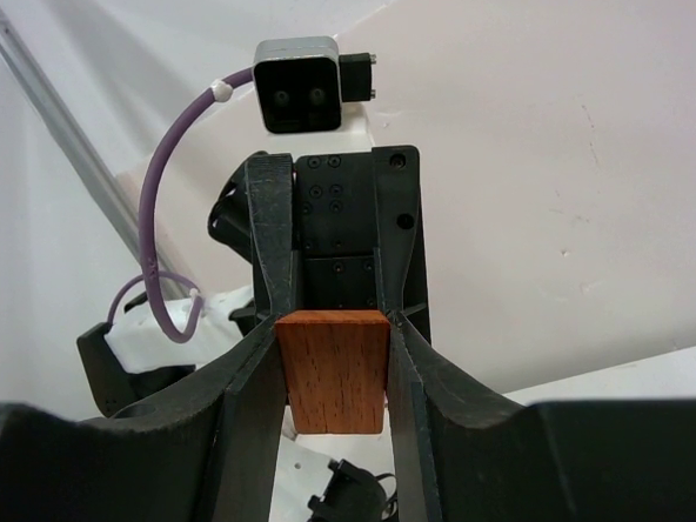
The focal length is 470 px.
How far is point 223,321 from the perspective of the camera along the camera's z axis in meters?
0.366

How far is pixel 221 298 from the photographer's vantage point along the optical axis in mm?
402

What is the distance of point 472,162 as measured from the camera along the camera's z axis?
0.593 metres

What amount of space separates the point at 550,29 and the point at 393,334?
525 mm

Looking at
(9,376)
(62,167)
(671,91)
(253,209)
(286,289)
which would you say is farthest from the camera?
(9,376)

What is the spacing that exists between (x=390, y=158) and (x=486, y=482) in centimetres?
19.2

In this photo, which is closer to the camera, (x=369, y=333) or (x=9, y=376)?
(x=369, y=333)

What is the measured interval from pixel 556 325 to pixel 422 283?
20.34 inches

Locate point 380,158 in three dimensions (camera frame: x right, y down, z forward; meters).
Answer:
(0.015, -0.048, 0.218)

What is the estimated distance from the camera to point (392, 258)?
198 millimetres

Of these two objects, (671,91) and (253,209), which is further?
(671,91)

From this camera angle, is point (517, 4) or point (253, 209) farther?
point (517, 4)

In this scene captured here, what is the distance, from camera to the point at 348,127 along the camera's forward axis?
0.247m

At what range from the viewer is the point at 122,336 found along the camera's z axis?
1.421 ft

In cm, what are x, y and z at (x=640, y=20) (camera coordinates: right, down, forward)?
(31.4, -25.8, 49.0)

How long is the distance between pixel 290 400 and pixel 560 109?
20.88 inches

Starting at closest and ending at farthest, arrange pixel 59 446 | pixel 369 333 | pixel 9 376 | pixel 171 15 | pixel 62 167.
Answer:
pixel 59 446, pixel 369 333, pixel 171 15, pixel 62 167, pixel 9 376

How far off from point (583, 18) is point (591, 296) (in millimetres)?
348

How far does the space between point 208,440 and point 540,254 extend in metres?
0.623

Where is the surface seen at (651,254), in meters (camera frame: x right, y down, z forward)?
(0.390, -0.008, 0.586)

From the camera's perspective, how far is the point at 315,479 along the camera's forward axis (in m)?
0.474

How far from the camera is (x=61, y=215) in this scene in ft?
2.805

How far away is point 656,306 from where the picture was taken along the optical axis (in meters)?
0.612
